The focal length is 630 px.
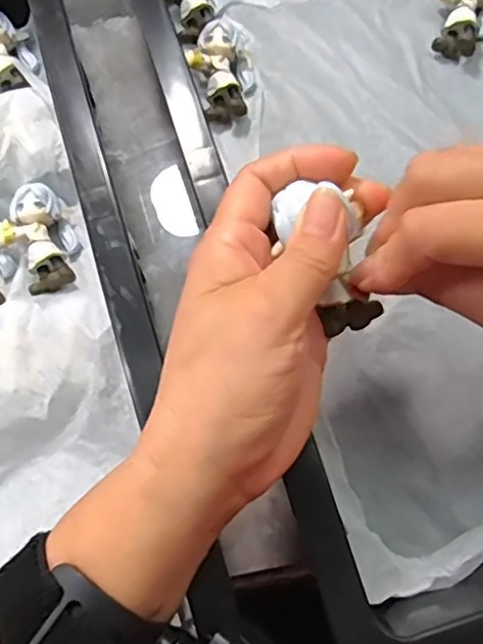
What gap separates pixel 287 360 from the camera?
0.192 meters

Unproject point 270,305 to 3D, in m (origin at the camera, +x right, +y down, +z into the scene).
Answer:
(0.009, -0.005, 0.194)

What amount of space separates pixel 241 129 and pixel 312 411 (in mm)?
222

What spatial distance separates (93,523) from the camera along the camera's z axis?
19.1 cm

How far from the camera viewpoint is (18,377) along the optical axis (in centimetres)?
31.9

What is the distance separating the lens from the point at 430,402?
13.13 inches

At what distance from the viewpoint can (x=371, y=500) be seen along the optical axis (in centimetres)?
31.9

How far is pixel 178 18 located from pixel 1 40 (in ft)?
0.365

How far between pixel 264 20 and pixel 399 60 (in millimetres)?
93

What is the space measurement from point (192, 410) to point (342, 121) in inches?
10.34

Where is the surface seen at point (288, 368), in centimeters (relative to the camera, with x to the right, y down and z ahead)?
(1.4, 1.4, 19.2)

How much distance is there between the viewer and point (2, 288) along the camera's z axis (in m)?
0.356

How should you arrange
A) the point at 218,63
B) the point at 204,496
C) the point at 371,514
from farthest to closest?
1. the point at 218,63
2. the point at 371,514
3. the point at 204,496

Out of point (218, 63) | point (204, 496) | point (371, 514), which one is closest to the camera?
point (204, 496)

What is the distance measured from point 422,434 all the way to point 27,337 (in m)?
0.211

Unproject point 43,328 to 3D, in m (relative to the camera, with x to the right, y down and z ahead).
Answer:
(-0.101, 0.003, 0.322)

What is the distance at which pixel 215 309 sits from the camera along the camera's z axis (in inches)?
7.73

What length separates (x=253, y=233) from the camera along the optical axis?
0.726ft

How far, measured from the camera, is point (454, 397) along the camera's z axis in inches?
13.13

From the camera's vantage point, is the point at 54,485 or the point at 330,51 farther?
the point at 330,51

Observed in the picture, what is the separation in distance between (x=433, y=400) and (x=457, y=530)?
65mm

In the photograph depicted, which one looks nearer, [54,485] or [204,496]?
[204,496]

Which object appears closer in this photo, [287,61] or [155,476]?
[155,476]
